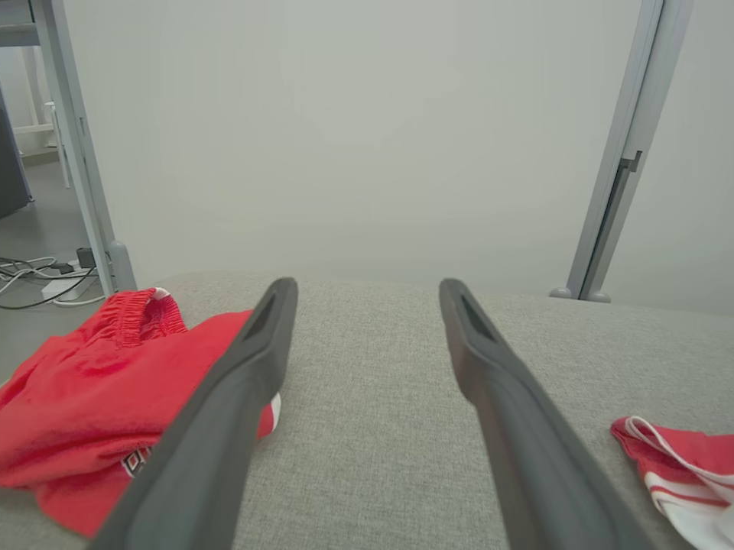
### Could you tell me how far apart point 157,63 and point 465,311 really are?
31.9 in

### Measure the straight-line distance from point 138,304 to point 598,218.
27.6 in

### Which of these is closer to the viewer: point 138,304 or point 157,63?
point 138,304

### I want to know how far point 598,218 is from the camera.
25.4 in

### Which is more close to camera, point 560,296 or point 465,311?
point 465,311

